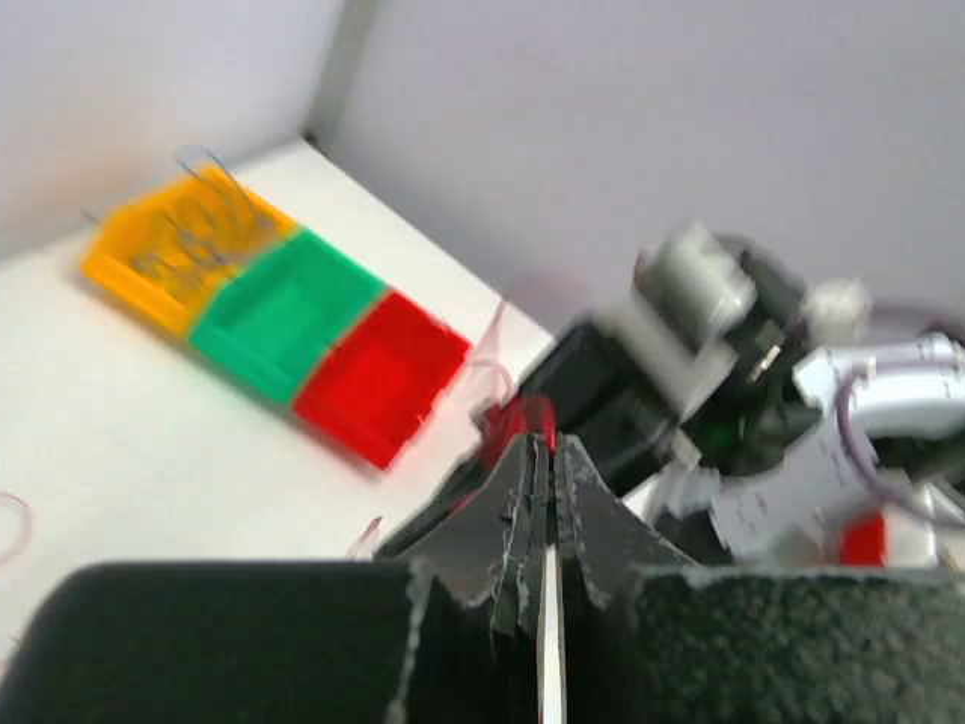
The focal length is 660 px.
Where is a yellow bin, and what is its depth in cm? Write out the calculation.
Position in the image: (184, 237)
Edges: (122, 301), (241, 187)
Size in the image = √((241 − 122)² + (301 − 187)²) = 165 px
Real size ≈ 17.7 cm
Depth = focal length × real size ÷ size in the image = 660 × 17.7 ÷ 165 = 70.8 cm
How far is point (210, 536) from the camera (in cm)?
57.0
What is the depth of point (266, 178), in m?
0.863
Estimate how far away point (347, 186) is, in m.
0.937
